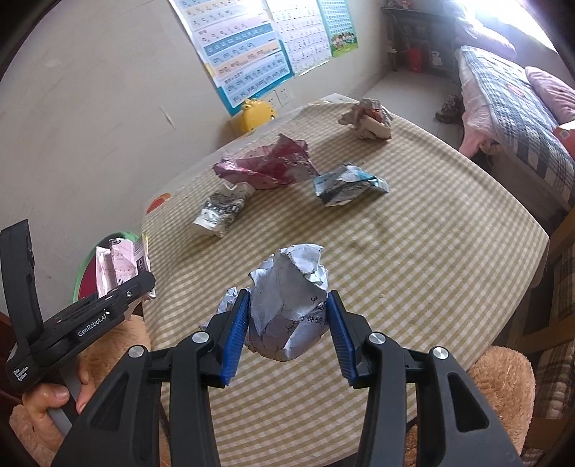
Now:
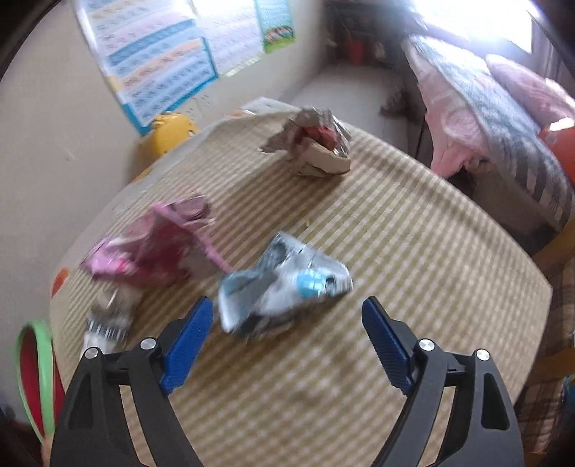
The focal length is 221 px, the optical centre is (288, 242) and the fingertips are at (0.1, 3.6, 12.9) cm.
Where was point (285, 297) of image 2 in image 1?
[351, 177]
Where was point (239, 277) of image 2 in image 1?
[325, 174]
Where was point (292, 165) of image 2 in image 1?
[357, 131]
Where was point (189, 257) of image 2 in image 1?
[294, 168]
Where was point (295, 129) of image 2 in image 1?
[359, 110]
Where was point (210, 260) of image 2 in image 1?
[309, 168]
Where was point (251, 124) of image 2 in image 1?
[329, 109]
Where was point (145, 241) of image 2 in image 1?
[265, 158]
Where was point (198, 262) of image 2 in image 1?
[300, 171]
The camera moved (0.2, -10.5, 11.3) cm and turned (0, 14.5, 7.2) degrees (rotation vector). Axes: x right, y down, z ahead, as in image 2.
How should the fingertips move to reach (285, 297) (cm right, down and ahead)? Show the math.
Match in image 1: (351, 177)
Lens distortion: small
Without the rotation = (351, 177) rotated by (0, -14.5, -7.2) degrees = (285, 175)
Shift in y = 175 - 297 = -122 px
Pixels from centre = 175 - 242 = -67 px
Depth = (focal length * move down - pixels from centre * move ahead) / shift = (221 * (-10.5) - (-67) * 11.3) / (-122) = (-2320.5 - (-757.1)) / (-122) = -1563.4 / (-122) = 12.8 cm
Right of the camera = (x - centre x) * depth / focal length = (285 - 288) * 12.8 / 221 = -0.2 cm
Down from the camera = (y - centre y) * depth / focal length = (297 - 242) * 12.8 / 221 = 3.2 cm
Offset = (right, down, depth) - fingertips = (-0.2, 3.2, 12.8) - (0.1, 3.6, 12.9) = (-0.3, -0.4, -0.1) cm
If I closed now, would that point be between the fingertips? yes
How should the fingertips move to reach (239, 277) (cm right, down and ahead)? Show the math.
Match in image 1: (325, 174)
Lens distortion: small
Without the rotation = (325, 174) rotated by (0, -14.5, -7.2) degrees = (260, 174)
Shift in y = 174 - 277 = -103 px
Pixels from centre = 174 - 242 = -68 px
Depth = (focal length * move down - pixels from centre * move ahead) / shift = (221 * (-10.5) - (-68) * 11.3) / (-103) = (-2320.5 - (-768.4)) / (-103) = -1552.1 / (-103) = 15.1 cm
Right of the camera = (x - centre x) * depth / focal length = (239 - 288) * 15.1 / 221 = -3.3 cm
Down from the camera = (y - centre y) * depth / focal length = (277 - 242) * 15.1 / 221 = 2.4 cm
Offset = (right, down, depth) - fingertips = (-3.3, 2.4, 15.1) - (0.1, 3.6, 12.9) = (-3.4, -1.2, 2.2) cm
If I closed now, would that point be between the fingertips? no
